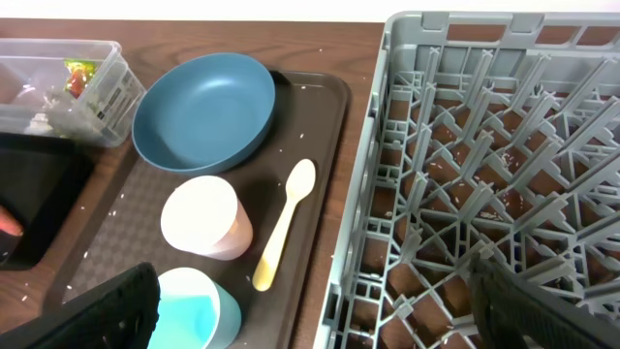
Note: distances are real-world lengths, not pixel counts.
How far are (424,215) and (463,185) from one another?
0.192ft

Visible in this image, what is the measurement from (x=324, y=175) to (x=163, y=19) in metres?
0.499

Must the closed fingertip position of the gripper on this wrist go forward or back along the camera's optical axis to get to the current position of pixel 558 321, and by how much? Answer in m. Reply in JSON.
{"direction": "back", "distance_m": 0.032}

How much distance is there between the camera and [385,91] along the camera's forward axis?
1.248ft

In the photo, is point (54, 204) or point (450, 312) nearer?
point (450, 312)

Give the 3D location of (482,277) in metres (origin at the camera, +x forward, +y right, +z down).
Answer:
(0.088, 0.050, 0.030)

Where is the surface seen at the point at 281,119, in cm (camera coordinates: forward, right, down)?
(44.7, -3.6, -7.5)

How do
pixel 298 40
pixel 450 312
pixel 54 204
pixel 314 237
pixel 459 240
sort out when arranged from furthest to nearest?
pixel 298 40 → pixel 54 204 → pixel 314 237 → pixel 459 240 → pixel 450 312

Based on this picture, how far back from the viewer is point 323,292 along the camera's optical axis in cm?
32.3

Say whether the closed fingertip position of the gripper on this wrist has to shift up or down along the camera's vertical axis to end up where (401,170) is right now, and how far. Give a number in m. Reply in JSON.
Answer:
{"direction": "up", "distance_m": 0.038}

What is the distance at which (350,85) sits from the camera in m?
0.455

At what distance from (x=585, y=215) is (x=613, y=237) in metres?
0.027

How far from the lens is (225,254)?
33.0 centimetres

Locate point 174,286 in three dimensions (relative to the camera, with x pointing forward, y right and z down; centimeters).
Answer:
(28.1, -11.9, 10.2)

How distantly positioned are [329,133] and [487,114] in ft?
0.645

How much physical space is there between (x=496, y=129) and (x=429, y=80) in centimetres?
10.1

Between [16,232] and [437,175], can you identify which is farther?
[16,232]

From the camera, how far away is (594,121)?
310 mm

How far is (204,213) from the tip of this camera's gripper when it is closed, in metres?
0.233

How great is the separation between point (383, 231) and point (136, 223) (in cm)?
30.9

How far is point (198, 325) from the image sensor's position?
0.327 meters

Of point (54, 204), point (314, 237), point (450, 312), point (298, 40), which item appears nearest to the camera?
point (450, 312)

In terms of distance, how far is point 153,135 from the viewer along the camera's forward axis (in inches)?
17.37

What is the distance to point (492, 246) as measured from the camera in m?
0.304

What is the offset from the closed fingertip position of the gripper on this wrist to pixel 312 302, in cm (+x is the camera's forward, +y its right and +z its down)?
(22.6, 0.6, 9.8)

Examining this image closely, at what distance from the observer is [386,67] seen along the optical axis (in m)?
0.351
